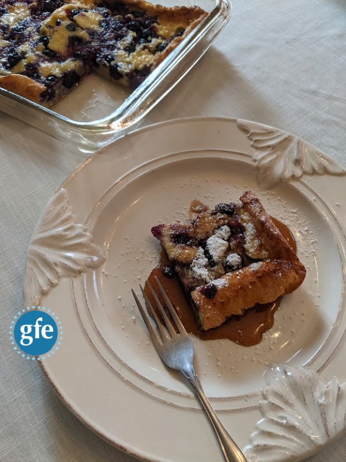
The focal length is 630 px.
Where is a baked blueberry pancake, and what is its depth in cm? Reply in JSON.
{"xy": [230, 259], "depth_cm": 47.0}
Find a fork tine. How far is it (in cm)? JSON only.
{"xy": [147, 321], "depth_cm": 45.0}
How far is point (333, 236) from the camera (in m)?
0.48
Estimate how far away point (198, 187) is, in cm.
53.0
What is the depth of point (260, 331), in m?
0.46
